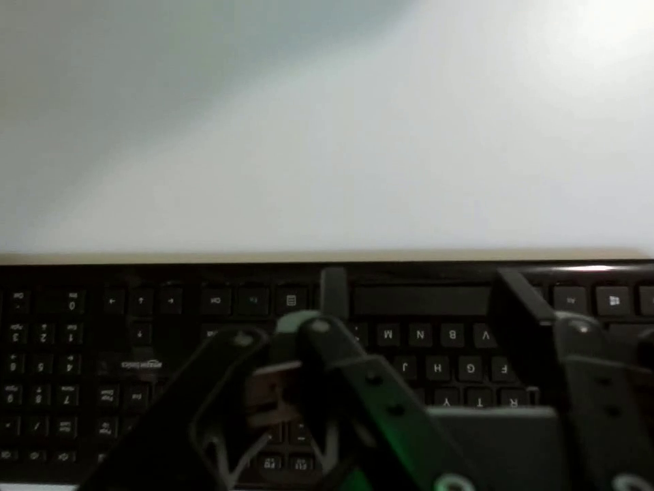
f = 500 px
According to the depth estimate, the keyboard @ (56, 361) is thirty-two centimetres from the camera.
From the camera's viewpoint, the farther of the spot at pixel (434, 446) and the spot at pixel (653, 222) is the spot at pixel (653, 222).
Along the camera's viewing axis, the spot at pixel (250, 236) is thirty-three centimetres out.
